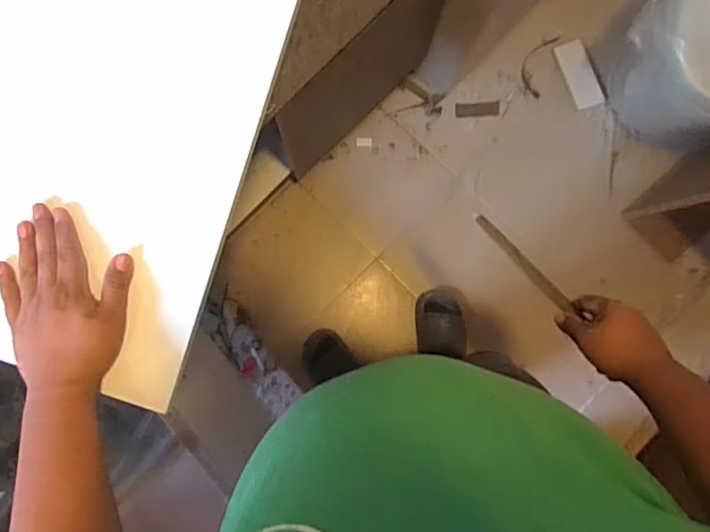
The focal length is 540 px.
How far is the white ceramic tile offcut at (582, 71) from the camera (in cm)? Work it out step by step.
Edge pixels: (565, 42), (592, 109)
True size ≈ 18.8 cm
Size in pixels = √((592 − 565)² + (109 − 42)²) = 72 px
Distance from the camera = focal length × true size ÷ size in pixels = 540 × 18.8 ÷ 72 = 141.0 cm
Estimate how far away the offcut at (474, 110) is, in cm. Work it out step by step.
Edge pixels: (454, 111), (500, 108)
True size ≈ 12.3 cm
Size in pixels = √((500 − 454)² + (111 − 108)²) = 46 px
Distance from the camera = focal length × true size ÷ size in pixels = 540 × 12.3 ÷ 46 = 144.4 cm
